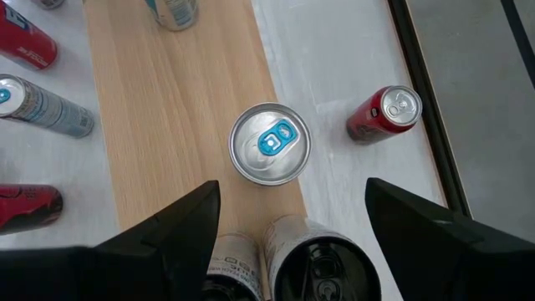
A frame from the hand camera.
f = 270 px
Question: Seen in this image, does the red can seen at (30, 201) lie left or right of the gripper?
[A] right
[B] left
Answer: [B]

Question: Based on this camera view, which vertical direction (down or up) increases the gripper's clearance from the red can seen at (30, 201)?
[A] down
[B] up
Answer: [B]

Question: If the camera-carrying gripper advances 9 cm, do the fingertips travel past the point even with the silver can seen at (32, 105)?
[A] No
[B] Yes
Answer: [A]

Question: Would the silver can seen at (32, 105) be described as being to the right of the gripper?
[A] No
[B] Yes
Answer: [A]

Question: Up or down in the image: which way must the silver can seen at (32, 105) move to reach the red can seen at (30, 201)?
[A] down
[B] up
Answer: [A]

